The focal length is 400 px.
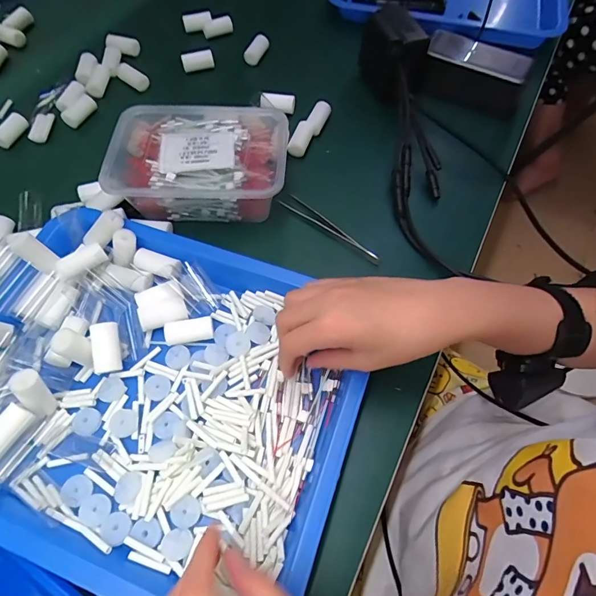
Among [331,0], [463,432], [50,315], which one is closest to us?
[50,315]

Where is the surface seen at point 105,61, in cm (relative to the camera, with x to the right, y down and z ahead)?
(-25.5, -31.2, 53.4)

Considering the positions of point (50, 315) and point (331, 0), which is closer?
point (50, 315)

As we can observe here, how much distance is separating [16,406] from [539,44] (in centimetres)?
75.8

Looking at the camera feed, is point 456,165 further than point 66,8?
No

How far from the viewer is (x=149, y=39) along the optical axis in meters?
0.560

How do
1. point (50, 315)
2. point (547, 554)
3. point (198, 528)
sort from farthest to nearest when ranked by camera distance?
point (50, 315), point (198, 528), point (547, 554)

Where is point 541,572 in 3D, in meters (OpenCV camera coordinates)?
(0.153, 0.173, 0.255)

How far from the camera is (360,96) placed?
0.505 metres

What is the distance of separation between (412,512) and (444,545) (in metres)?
0.070

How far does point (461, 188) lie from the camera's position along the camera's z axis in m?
0.447

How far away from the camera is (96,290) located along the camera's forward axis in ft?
1.178

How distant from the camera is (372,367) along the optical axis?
292mm

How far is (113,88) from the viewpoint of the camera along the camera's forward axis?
530 mm

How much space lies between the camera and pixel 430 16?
22.38 inches

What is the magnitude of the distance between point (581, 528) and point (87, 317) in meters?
0.389

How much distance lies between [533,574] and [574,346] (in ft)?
0.550

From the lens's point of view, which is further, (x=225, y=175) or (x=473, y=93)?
(x=473, y=93)

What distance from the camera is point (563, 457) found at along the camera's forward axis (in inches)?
10.64

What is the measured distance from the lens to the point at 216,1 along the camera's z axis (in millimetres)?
824

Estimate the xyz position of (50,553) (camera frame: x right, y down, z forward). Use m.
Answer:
(-0.162, 0.167, 0.264)

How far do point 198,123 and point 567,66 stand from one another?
1.253 metres

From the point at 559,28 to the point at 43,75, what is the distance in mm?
717
